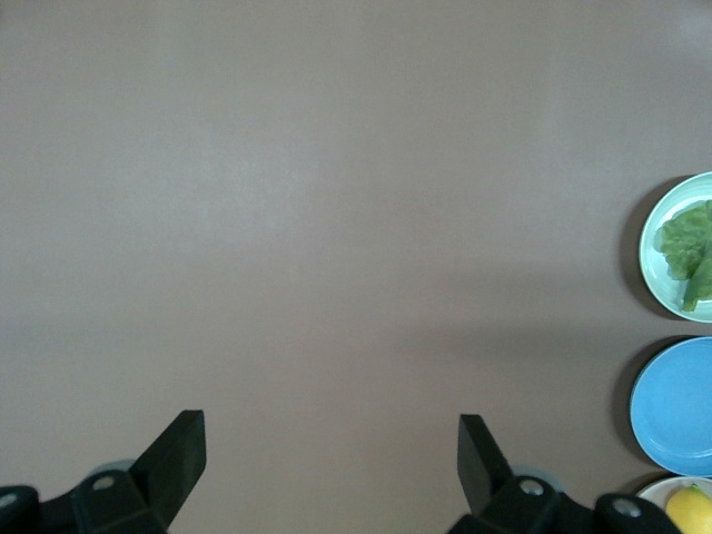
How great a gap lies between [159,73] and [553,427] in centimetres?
73.8

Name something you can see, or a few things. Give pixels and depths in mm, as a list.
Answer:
- lettuce (689, 238): 569 mm

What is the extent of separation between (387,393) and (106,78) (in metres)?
0.582

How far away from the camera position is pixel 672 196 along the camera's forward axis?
0.565m

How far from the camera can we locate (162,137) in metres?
0.586

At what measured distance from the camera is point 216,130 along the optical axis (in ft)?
1.914

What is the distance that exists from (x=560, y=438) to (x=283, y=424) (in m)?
0.401

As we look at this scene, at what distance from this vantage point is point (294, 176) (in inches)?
23.13

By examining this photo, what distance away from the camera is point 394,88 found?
0.573 m

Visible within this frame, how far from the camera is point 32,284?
611 mm

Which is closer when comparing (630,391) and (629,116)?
(629,116)

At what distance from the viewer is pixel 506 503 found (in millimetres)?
99

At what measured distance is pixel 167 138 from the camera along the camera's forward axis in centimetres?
58.6

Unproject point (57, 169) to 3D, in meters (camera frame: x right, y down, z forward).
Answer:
(-0.420, -0.142, 0.593)

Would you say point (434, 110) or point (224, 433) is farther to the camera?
point (224, 433)

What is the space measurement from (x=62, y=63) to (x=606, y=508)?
745mm

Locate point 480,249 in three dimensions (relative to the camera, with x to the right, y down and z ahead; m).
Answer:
(0.166, -0.030, 0.593)
